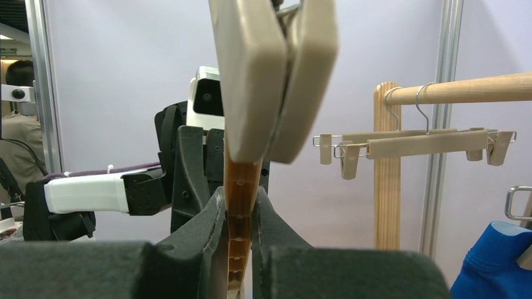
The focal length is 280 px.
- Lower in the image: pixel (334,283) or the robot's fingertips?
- Pixel (334,283).
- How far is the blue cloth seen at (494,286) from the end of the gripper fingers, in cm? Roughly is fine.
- About 17 cm.
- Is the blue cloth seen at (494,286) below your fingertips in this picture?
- Yes.
